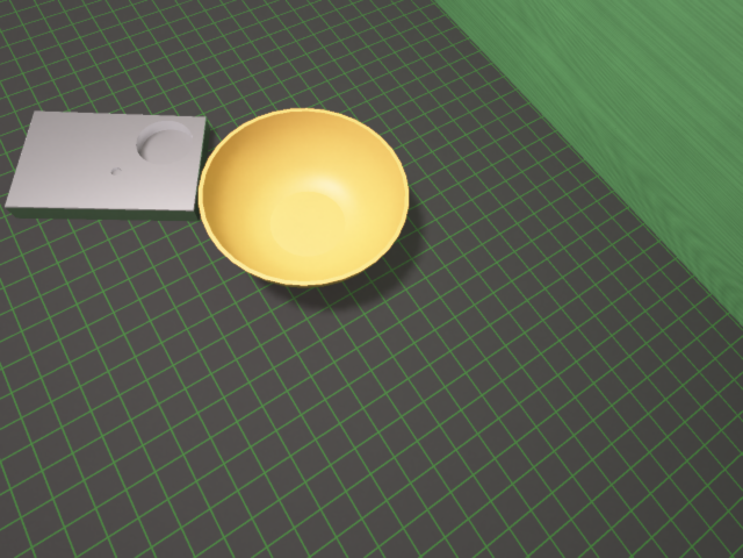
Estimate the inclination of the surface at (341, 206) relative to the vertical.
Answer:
83°
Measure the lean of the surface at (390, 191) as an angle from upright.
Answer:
27°
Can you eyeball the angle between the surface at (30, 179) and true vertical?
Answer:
90°
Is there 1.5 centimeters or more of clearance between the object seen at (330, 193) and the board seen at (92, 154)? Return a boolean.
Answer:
true
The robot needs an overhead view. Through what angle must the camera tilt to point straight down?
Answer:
24°
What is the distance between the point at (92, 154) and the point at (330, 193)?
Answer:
20.7 centimeters
